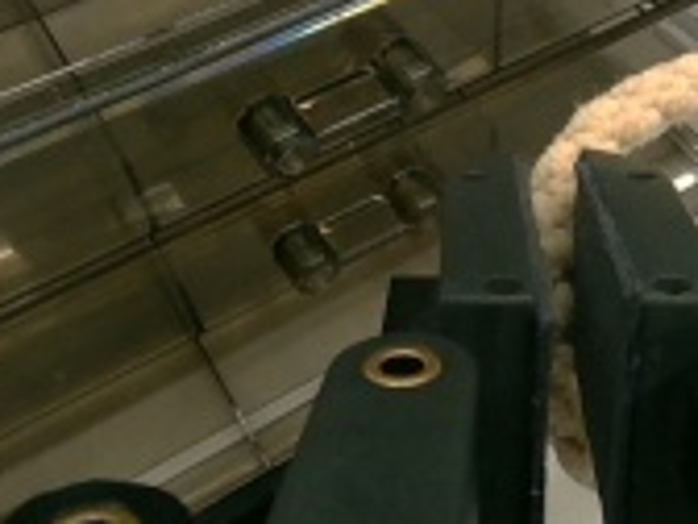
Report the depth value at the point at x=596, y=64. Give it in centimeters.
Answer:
roughly 19.0 centimeters
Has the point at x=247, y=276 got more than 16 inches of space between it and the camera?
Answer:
no
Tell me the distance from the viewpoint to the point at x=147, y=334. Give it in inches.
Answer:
roughly 7.1 inches
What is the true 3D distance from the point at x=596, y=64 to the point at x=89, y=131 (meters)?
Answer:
roughly 0.106 meters
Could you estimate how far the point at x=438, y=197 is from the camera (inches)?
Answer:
roughly 7.2 inches
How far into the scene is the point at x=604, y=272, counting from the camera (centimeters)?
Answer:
roughly 8.6 centimeters
